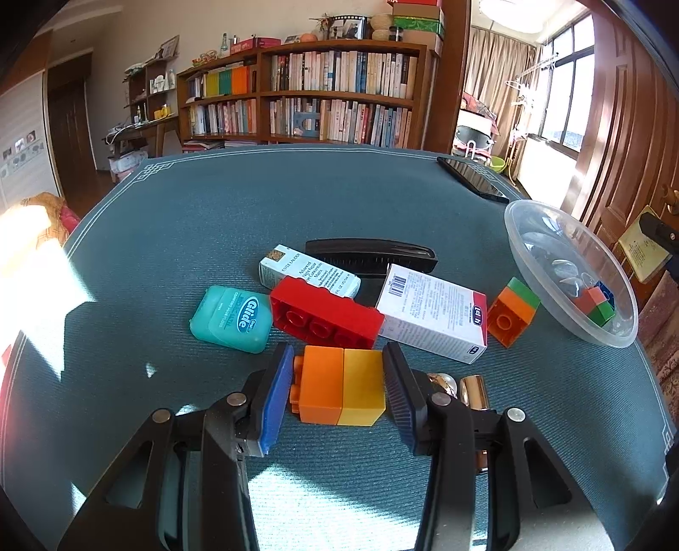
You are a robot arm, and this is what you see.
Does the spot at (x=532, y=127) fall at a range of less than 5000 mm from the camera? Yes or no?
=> yes
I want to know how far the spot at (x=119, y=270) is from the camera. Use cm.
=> about 18.6 cm
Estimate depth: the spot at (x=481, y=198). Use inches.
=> about 13.5 in
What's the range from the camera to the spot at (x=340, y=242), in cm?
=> about 19.0 cm
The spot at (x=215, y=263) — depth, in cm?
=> about 20.0 cm
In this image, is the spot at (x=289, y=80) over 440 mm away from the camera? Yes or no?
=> yes
